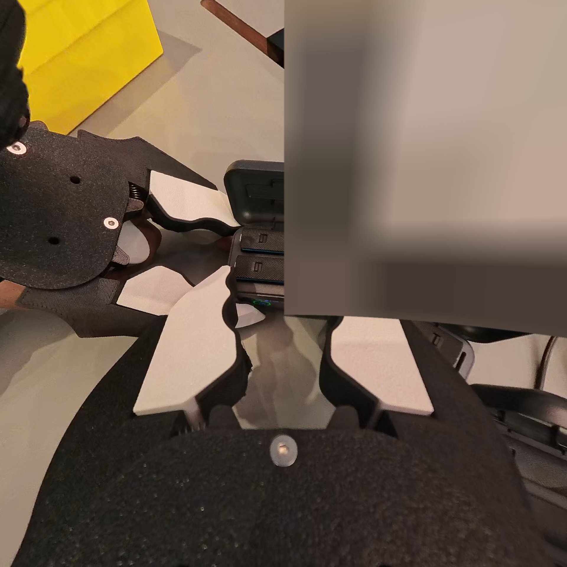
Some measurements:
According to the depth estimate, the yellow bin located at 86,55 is 22.5 centimetres from the camera.
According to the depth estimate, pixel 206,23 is 30.1 centimetres from the camera.
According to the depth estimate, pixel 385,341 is 8.0 centimetres from the camera.
